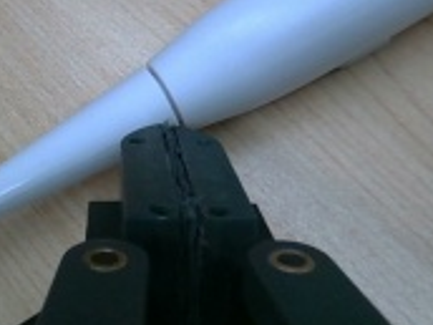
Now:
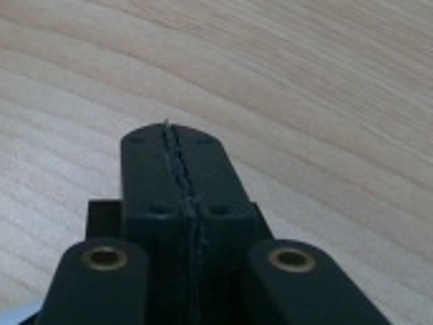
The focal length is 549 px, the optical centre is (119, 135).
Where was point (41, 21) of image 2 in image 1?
out of view
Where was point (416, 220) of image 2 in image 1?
out of view
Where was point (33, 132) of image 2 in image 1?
out of view
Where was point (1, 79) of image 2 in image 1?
out of view
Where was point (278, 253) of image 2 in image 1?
on the gripper
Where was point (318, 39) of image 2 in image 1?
out of view
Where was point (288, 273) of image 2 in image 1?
on the gripper
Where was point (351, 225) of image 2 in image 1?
out of view
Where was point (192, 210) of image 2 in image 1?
on the gripper
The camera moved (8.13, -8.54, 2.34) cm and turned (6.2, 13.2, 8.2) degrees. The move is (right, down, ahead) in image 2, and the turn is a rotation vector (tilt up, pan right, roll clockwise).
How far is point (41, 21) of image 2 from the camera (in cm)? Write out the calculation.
Match in image 1: out of view, so can't triangulate
Depth ≈ 15.9 cm
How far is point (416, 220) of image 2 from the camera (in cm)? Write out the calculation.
Match in image 1: out of view, so can't triangulate
Depth ≈ 12.7 cm
